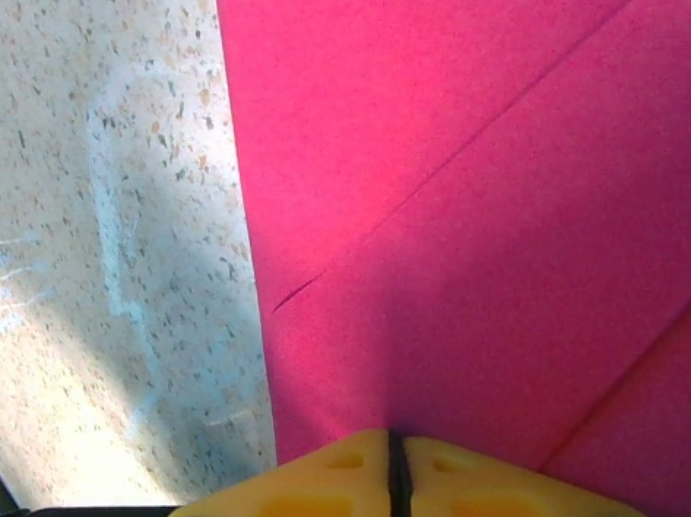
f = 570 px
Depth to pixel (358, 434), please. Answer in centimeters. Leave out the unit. 8.7
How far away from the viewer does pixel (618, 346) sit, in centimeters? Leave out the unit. 6.0
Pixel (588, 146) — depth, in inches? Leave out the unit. 2.2
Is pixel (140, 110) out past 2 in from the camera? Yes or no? yes
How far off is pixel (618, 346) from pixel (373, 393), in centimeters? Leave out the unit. 4.3
